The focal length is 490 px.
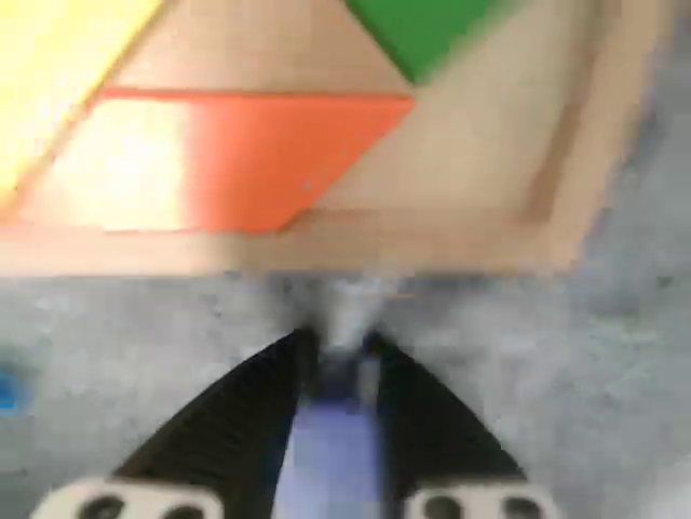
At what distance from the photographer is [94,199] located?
8.4 centimetres

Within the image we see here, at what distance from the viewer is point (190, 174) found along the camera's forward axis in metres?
0.08

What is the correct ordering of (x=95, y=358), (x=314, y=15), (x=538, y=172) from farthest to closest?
(x=95, y=358)
(x=538, y=172)
(x=314, y=15)

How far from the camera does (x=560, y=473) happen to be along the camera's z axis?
0.17 m

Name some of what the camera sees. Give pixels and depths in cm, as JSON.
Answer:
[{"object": "orange parallelogram", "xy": [217, 162], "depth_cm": 8.1}]

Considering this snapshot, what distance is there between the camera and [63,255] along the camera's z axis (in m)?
0.09

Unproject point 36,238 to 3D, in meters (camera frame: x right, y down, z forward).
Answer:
(-0.055, -0.003, 0.089)

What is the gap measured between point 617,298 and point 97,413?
14.2cm

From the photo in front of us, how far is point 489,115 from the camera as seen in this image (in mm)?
85

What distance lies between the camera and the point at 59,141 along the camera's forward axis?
7.7 centimetres

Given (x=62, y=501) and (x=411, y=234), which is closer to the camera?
(x=62, y=501)

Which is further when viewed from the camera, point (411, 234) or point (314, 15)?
point (411, 234)

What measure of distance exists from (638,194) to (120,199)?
10.1 cm

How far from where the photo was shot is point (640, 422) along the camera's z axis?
0.15 meters

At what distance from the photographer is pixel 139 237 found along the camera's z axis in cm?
9.0

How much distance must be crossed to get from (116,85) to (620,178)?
0.09m

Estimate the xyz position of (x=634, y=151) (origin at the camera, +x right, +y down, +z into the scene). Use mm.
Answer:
(57, -20, 96)

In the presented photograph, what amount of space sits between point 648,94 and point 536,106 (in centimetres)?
2.2
